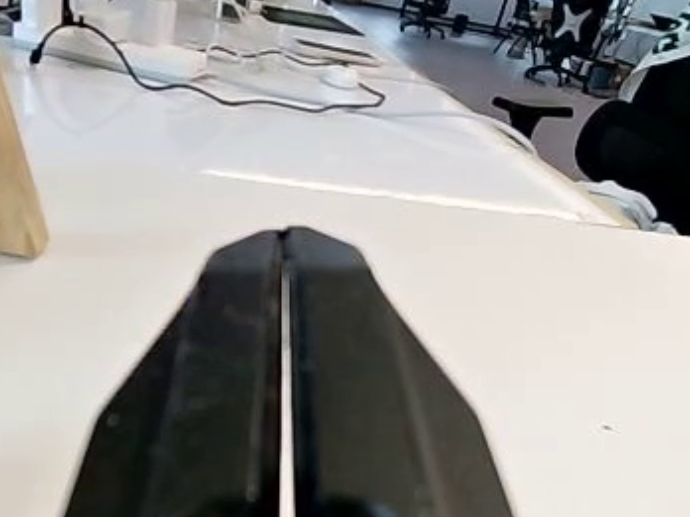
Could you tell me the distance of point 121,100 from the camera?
1.931 ft

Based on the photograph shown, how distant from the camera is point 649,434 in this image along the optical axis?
29.6 cm

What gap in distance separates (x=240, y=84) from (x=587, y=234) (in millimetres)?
452

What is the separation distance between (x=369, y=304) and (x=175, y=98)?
2.053ft

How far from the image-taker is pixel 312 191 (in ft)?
1.551

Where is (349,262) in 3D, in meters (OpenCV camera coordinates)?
(0.001, 0.000, 0.082)

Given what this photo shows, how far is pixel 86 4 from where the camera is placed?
0.682 metres

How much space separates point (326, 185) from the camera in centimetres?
49.9

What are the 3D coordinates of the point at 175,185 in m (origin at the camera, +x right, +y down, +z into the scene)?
(-0.123, -0.054, 0.424)

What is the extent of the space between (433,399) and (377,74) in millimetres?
983

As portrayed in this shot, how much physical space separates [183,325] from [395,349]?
0.96 inches

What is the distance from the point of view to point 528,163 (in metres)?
0.698

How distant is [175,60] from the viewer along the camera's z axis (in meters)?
0.687

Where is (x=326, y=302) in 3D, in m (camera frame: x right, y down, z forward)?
(-0.002, 0.005, 0.073)

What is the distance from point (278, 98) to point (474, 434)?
2.323 ft

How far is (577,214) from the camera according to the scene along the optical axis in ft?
1.880

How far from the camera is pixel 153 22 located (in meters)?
0.702
